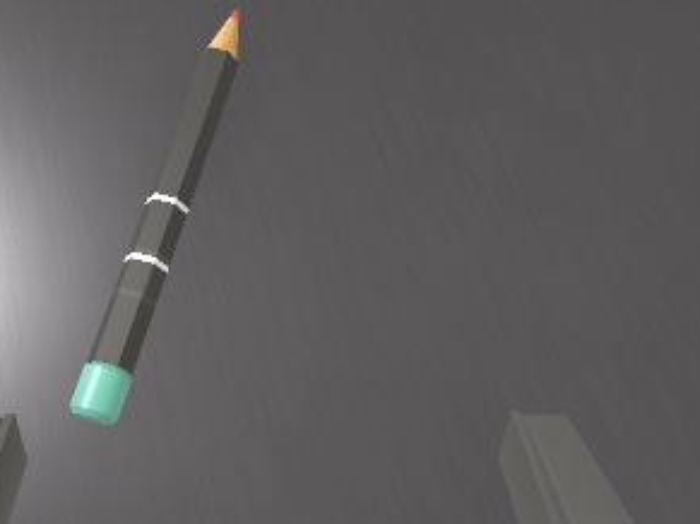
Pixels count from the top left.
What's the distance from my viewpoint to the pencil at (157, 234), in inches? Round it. 5in
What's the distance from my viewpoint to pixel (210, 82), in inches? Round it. 6in
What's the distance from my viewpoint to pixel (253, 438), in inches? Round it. 5in
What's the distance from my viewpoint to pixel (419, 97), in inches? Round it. 6in
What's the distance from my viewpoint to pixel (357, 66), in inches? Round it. 6in
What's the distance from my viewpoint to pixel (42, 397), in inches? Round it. 5in
